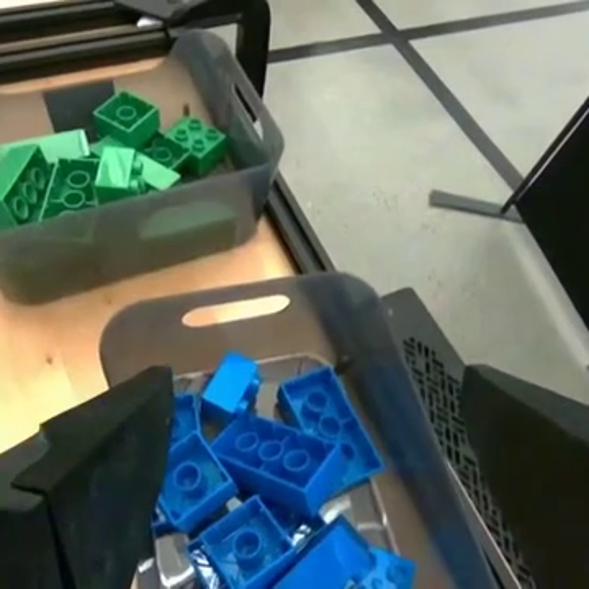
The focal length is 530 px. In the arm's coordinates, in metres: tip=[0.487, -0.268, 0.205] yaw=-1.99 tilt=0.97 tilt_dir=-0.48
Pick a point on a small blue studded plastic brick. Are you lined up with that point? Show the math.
Small blue studded plastic brick: at (231, 390)
Going straight down, the gripper lands at: (268, 541)
Gap right in the image: about -0.020 m
Gap up in the image: about 0.075 m
Image right, in the arm's axes = (cos(yaw), sin(yaw)) = (cos(-1.99), sin(-1.99)) = (-0.407, -0.913)
Image up, in the arm's axes = (-sin(yaw), cos(yaw)) = (0.913, -0.407)
Move = gap right * image right + gap up * image up = -0.020 * (-0.407, -0.913) + 0.075 * (0.913, -0.407) = (0.077, -0.012) m
Target = tip + move = (0.487, -0.268) + (0.077, -0.012) = (0.564, -0.280) m
Length of the move = sqrt(0.077^2 + (-0.012)^2) = 0.078 m
Lined up (within 0.02 m)? 0.078 >= 0.02, so no
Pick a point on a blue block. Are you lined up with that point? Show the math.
Blue block: at (287, 465)
Going straight down, the gripper lands at: (268, 541)
Gap right in the image: about 0.008 m
Gap up in the image: about 0.033 m
Image right, in the arm's axes = (cos(yaw), sin(yaw)) = (cos(-1.99), sin(-1.99)) = (-0.407, -0.913)
Image up, in the arm's axes = (-sin(yaw), cos(yaw)) = (0.913, -0.407)
Move = gap right * image right + gap up * image up = 0.008 * (-0.407, -0.913) + 0.033 * (0.913, -0.407) = (0.027, -0.021) m
Target = tip + move = (0.487, -0.268) + (0.027, -0.021) = (0.514, -0.289) m
Length of the move = sqrt(0.027^2 + (-0.021)^2) = 0.034 m
Lined up (within 0.02 m)? 0.034 >= 0.02, so no
